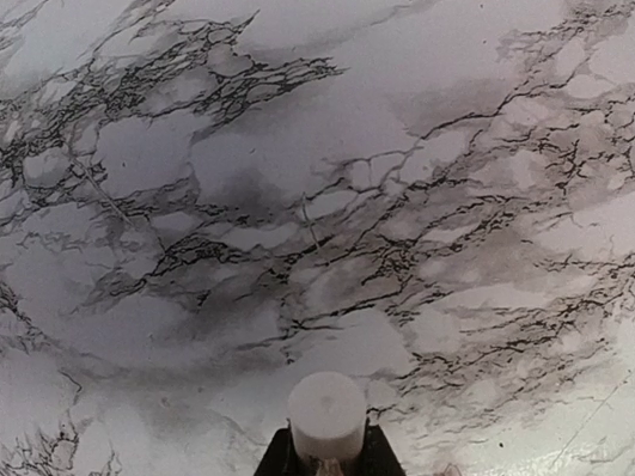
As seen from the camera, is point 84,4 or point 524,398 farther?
point 84,4

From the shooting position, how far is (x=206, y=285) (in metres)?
0.162

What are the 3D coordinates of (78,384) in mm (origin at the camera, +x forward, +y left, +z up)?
(165, 117, -71)

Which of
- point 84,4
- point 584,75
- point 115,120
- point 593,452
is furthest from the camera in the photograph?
point 84,4

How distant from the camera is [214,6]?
18.3 cm

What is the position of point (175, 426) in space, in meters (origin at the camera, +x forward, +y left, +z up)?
(0.155, 0.062, -0.082)

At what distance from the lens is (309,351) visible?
0.152 meters

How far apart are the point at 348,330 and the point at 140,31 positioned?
189 mm

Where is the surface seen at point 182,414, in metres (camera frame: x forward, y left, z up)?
(0.156, 0.058, -0.075)

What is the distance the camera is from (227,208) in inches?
6.51

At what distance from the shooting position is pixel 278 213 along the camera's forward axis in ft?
0.530

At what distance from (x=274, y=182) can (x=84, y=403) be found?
0.141 m

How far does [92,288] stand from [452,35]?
0.671 feet

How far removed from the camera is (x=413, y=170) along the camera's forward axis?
0.512ft

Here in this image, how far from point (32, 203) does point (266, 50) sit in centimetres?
14.9

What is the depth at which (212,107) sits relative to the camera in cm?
17.4

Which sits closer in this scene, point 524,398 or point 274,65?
point 524,398

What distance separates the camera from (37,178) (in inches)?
7.32

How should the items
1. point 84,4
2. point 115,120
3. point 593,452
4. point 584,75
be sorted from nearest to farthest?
1. point 593,452
2. point 584,75
3. point 115,120
4. point 84,4

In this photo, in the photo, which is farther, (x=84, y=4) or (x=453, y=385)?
(x=84, y=4)

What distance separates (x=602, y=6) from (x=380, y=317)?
0.653 ft

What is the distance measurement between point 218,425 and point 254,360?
33 mm

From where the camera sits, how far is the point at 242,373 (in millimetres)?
155
